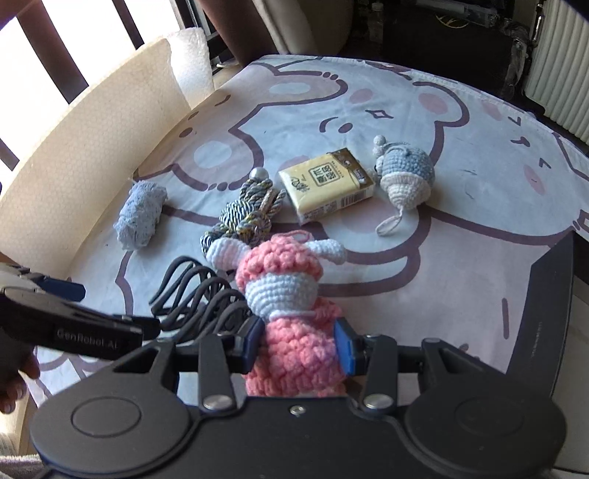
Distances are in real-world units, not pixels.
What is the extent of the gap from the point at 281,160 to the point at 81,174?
0.279m

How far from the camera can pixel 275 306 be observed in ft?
0.437

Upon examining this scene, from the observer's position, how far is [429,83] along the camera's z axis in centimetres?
33.2

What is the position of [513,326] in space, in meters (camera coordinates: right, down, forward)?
(0.184, 0.061, 0.178)

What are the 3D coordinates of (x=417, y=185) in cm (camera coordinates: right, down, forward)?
(9.9, -5.9, 21.1)

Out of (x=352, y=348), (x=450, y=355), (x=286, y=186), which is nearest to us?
(x=450, y=355)

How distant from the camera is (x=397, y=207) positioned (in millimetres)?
228

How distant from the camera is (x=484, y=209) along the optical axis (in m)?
0.231

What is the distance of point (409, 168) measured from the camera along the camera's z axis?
21.1 cm

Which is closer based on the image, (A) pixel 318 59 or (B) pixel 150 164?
(B) pixel 150 164

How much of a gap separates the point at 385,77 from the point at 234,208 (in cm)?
32.6

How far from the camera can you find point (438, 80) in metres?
0.330

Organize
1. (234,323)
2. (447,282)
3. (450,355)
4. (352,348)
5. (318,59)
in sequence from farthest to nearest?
(318,59) > (447,282) > (234,323) > (352,348) > (450,355)

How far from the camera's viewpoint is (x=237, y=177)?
0.953 ft

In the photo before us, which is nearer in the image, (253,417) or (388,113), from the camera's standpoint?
(253,417)

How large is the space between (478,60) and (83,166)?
2.768ft

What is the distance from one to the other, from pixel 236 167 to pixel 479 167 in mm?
284

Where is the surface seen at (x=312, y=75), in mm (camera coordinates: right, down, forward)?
(21, -295, 379)

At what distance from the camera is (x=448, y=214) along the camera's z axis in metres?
0.234

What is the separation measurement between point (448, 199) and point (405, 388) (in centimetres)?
18.3

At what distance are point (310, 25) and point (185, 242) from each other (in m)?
0.513

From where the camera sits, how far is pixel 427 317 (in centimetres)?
19.8

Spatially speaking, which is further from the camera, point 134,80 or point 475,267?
point 134,80
